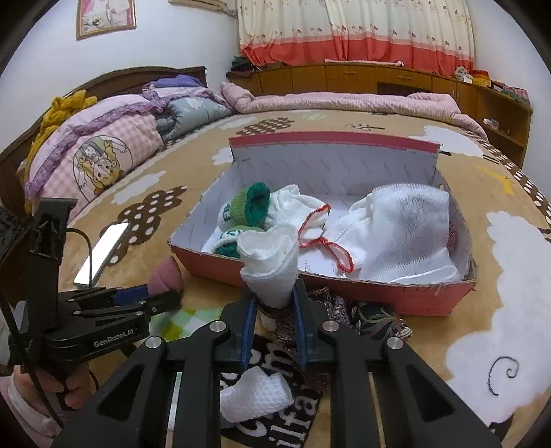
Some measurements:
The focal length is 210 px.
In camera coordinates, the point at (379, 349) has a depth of 65 mm.
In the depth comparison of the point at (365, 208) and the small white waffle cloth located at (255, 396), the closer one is the small white waffle cloth located at (255, 396).
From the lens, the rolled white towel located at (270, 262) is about 92 mm away.
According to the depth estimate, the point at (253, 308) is 96 mm from the camera.
